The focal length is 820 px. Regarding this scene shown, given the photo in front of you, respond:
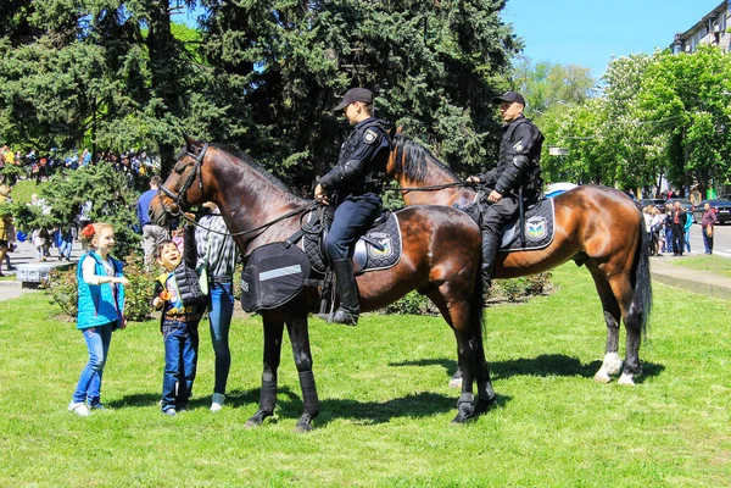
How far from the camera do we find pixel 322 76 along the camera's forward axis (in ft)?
63.6

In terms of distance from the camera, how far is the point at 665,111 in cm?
6706

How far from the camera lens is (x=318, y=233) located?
772 cm

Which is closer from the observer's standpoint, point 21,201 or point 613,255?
point 613,255

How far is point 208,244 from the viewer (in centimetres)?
859

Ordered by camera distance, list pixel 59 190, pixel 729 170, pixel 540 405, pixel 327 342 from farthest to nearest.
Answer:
pixel 729 170
pixel 59 190
pixel 327 342
pixel 540 405

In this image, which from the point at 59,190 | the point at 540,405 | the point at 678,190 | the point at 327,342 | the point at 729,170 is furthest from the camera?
the point at 678,190

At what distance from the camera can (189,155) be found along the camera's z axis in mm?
7957

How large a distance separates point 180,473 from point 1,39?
638 inches

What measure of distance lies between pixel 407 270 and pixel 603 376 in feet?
11.0

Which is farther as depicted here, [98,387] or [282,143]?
[282,143]

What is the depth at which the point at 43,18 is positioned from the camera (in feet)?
58.4

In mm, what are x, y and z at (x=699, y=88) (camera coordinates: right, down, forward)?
(27095, -12585, 66062)

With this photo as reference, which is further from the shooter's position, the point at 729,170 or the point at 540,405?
the point at 729,170

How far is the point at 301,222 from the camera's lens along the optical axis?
25.8 feet

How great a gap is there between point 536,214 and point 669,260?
60.3 feet

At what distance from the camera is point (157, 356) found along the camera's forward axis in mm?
11516

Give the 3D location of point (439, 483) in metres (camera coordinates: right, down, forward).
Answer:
(0.55, 1.78, 6.08)

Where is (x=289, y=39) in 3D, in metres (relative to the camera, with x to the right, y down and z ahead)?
(-1.76, -4.72, 18.84)

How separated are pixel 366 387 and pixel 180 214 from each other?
10.3ft

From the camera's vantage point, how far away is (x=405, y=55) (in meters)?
22.0

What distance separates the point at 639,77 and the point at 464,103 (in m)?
57.7

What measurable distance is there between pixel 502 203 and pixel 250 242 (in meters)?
3.08
